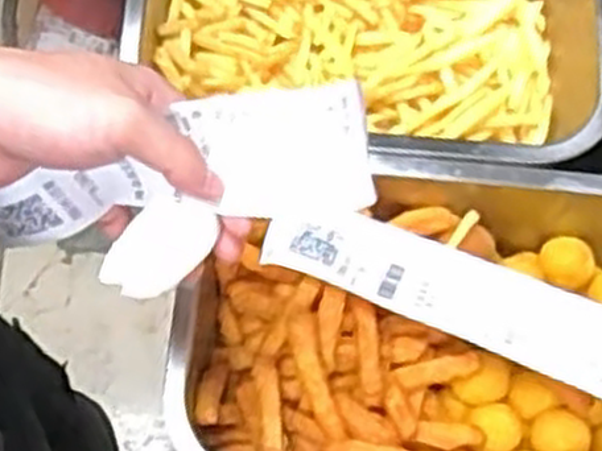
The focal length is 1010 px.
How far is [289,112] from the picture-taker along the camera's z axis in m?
0.431

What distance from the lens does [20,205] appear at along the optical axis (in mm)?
455

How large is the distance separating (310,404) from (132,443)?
0.872 meters

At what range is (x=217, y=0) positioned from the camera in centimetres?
73.3

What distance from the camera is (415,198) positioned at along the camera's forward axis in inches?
25.67

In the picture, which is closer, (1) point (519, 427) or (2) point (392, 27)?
(1) point (519, 427)

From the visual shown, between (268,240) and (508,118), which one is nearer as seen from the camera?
(268,240)

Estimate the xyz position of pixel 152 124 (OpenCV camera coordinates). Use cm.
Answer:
(-6.2, -4.2, 41.9)

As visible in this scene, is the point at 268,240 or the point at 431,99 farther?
the point at 431,99

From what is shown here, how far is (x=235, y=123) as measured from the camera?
0.436m

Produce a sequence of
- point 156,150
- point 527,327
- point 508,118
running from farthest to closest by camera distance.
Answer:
point 508,118, point 527,327, point 156,150

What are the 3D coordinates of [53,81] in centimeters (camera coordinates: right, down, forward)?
(-10.1, -5.9, 40.7)

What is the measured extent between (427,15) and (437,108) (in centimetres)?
7.3

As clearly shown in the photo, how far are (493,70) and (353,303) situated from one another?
0.769 ft

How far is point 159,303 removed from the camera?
57.62 inches

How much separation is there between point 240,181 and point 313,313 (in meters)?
0.181

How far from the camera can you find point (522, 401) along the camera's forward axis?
636 millimetres

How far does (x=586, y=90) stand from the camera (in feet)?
2.527

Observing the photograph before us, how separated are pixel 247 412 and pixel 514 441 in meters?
0.164

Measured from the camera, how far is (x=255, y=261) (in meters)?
0.633

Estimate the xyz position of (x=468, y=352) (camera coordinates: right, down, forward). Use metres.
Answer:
(0.101, 0.078, 0.628)

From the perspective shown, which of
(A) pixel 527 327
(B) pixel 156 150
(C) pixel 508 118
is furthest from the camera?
(C) pixel 508 118

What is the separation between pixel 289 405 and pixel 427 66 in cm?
27.2
